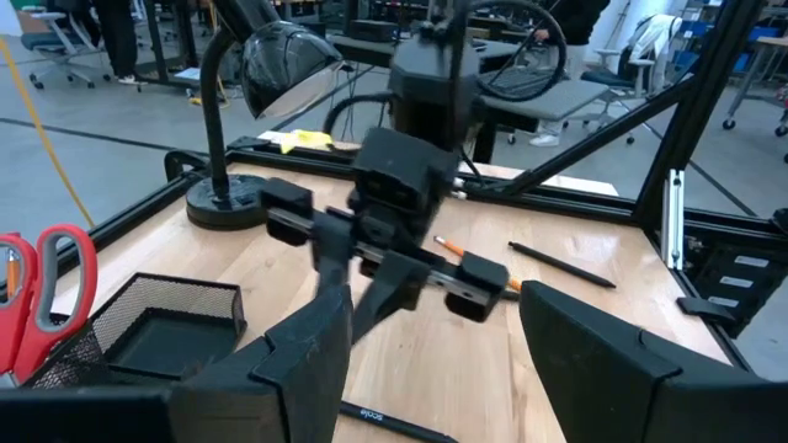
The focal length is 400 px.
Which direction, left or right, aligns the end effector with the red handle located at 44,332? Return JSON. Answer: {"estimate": "left"}
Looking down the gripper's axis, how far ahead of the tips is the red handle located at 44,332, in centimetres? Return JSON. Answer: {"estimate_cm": 11.6}
